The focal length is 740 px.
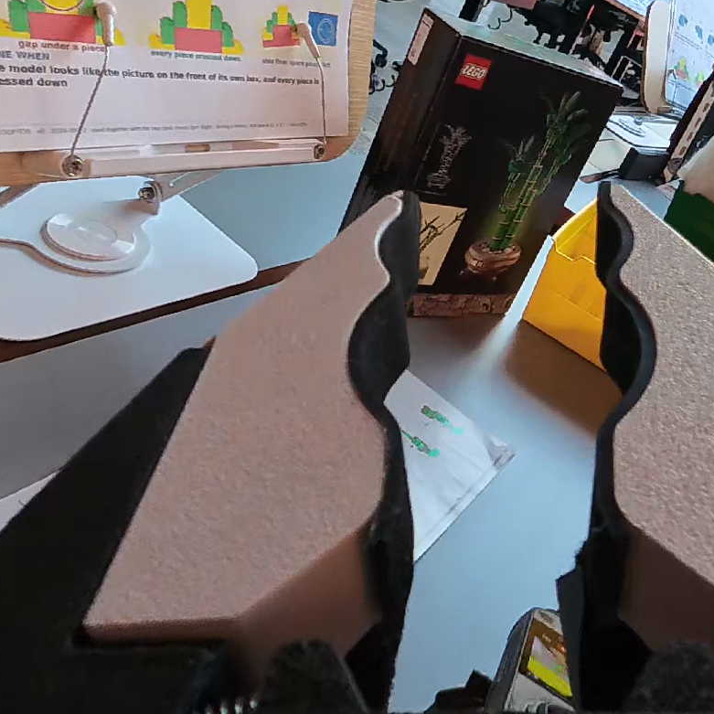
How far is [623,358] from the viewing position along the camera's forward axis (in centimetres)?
10.0

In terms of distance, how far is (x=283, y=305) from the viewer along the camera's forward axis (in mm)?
106

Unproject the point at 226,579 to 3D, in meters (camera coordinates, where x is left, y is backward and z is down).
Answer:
(0.010, -0.074, 0.019)

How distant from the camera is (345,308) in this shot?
4.05 inches

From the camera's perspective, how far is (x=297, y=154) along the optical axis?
1.805ft

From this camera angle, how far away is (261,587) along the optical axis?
7.2cm

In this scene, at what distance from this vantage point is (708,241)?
0.98m

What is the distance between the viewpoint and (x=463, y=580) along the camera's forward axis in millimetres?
486

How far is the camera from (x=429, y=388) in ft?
2.06

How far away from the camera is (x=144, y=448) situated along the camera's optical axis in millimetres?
89

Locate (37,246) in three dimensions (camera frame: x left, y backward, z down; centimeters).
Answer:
(22.1, -59.2, -8.8)

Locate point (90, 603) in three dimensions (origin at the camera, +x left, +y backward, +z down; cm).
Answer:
(2.2, -7.5, 2.1)
